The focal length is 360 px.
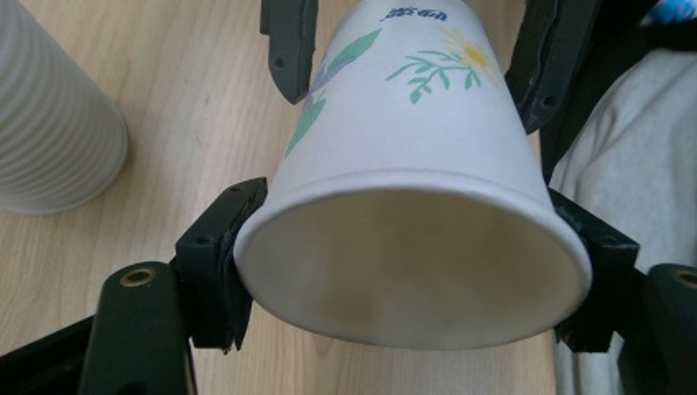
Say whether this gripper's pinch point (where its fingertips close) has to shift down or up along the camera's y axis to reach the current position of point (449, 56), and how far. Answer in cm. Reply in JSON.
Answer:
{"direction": "up", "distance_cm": 3.5}

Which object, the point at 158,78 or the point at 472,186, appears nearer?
the point at 472,186

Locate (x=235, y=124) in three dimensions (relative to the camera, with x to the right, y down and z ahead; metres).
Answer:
(-0.064, -0.042, 0.203)

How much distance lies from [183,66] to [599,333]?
0.744 feet

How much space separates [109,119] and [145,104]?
29 mm

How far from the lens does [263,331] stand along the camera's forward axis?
17.6 cm

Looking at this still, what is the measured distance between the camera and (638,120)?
0.209 metres

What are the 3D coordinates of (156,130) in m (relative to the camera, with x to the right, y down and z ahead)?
(-0.105, -0.037, 0.195)

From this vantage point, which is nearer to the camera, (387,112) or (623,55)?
(387,112)

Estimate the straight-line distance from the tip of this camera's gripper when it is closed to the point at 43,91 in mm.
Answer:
130

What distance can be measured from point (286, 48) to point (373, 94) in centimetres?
4.8

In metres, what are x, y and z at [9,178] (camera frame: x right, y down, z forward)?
(-0.133, -0.007, 0.139)

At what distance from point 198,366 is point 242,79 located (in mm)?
156

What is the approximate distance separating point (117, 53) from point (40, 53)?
0.089 m

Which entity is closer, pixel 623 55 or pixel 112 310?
pixel 112 310

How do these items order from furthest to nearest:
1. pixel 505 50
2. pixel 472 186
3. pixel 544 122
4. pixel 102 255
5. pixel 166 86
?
pixel 505 50, pixel 166 86, pixel 102 255, pixel 544 122, pixel 472 186

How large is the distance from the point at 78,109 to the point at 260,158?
0.084 m

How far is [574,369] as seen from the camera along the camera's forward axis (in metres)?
0.195

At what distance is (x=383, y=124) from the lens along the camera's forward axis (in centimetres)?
5.7

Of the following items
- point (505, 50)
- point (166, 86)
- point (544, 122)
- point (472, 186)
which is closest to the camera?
point (472, 186)

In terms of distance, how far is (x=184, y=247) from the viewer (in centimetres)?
6.4

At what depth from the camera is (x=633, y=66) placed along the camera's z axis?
0.776ft

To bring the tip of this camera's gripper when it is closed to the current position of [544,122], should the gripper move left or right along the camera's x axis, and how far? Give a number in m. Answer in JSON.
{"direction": "right", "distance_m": 0.047}

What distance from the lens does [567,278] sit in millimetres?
60

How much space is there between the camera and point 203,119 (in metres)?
0.201

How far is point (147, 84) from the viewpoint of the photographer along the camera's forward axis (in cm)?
20.2

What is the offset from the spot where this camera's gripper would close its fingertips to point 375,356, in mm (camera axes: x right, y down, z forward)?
(4, 73, 67)
